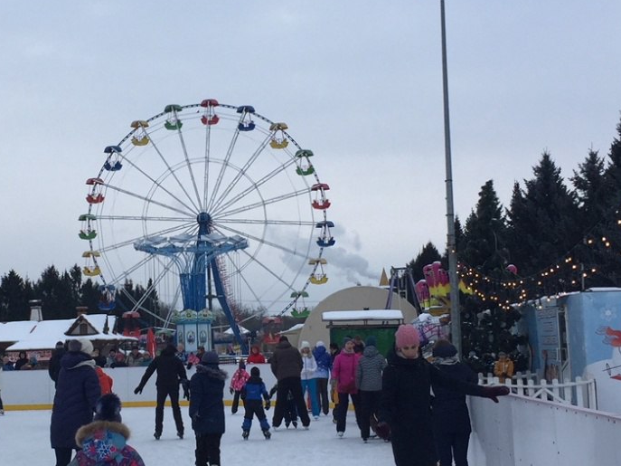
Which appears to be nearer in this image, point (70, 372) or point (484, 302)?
point (70, 372)

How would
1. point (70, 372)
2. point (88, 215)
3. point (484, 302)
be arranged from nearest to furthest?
1. point (70, 372)
2. point (484, 302)
3. point (88, 215)

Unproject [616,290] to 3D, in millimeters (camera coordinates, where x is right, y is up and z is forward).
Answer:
(5061, -954, 19885)

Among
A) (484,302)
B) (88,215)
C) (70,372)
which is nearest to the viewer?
(70,372)

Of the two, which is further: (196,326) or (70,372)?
(196,326)

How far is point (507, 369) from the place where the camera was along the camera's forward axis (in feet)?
75.9

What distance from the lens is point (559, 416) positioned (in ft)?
24.5

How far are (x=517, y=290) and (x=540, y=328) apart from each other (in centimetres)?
220

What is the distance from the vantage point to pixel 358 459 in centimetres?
1497

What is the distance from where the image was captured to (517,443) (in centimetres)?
911

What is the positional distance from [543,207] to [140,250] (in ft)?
85.1

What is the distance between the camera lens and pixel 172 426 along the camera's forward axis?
22.3 m

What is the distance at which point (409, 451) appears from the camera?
25.8 feet

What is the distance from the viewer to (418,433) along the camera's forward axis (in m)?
7.89

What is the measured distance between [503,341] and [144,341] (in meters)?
44.8

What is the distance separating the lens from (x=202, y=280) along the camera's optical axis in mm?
43014

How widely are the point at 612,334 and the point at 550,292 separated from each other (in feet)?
48.5

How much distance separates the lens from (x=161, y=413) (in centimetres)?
1808

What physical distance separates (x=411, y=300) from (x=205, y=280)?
25056 millimetres

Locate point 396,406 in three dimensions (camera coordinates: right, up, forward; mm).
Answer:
(570, -1177, 7833)

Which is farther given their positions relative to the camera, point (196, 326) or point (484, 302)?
point (196, 326)

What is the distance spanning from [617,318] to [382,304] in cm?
5093

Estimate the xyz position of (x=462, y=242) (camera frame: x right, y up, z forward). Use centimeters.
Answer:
(358, -24, 2788)
